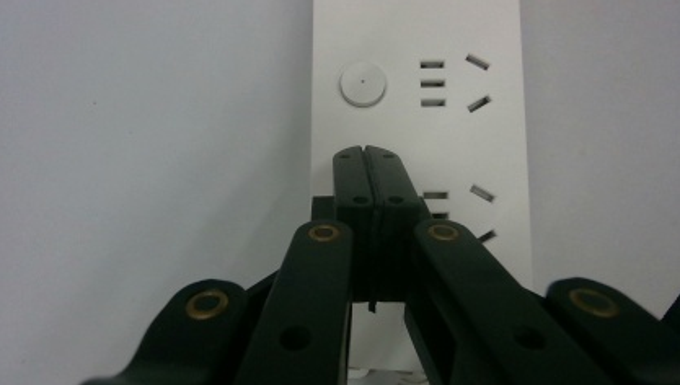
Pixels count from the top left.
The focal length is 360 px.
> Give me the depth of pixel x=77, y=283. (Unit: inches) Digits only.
5.7
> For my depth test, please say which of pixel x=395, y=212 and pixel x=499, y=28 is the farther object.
pixel x=499, y=28
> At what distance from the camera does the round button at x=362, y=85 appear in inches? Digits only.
4.5
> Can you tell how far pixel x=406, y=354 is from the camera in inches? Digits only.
3.8
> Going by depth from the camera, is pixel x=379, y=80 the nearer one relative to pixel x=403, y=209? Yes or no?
No
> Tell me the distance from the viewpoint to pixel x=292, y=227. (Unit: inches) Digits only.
5.6
